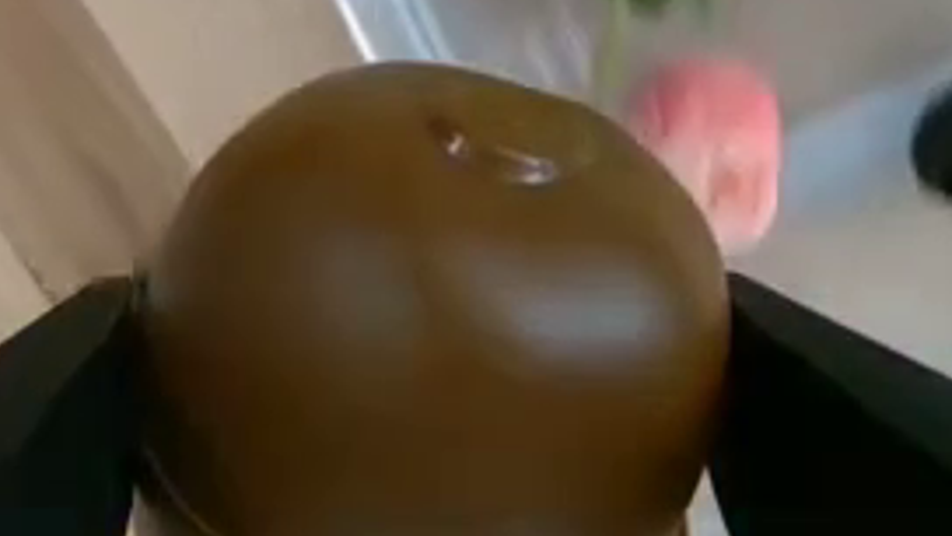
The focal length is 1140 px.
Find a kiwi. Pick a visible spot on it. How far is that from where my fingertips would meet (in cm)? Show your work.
Where the fingertips would meet: at (434, 324), depth: about 10.9 cm
Kiwi: at (439, 390), depth: about 8.1 cm
Forward = object depth - fingertip depth = 8.1 - 10.9 = -2.8 cm
Right of the fingertips: about -0.2 cm
Down from the fingertips: about 0.0 cm
Total distance = sqrt(forward^2 + right^2 + down^2) = sqrt((-2.8)^2 + (-0.2)^2 + 0.0^2) = 2.8 cm
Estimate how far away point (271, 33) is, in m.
0.217
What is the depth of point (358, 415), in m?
0.082
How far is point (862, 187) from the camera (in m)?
0.203
